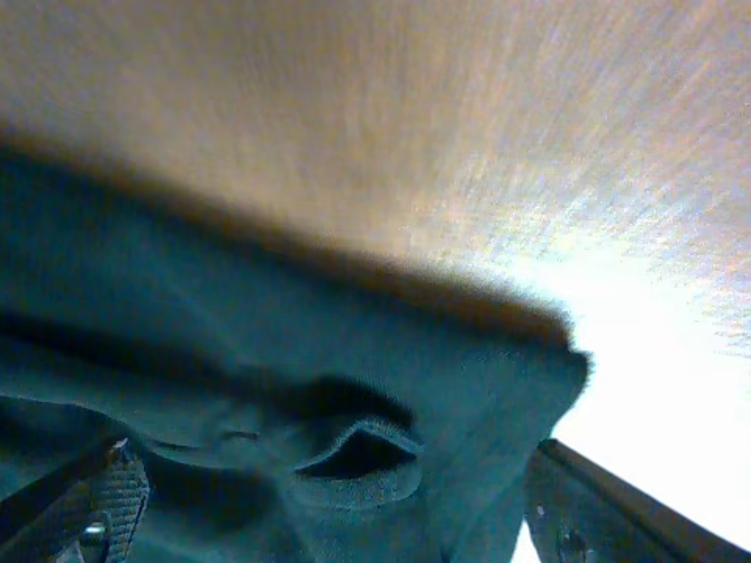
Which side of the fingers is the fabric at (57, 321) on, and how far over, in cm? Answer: Left by 9.1 centimeters.
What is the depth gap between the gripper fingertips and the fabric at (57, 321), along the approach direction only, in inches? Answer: Around 2.9 inches.
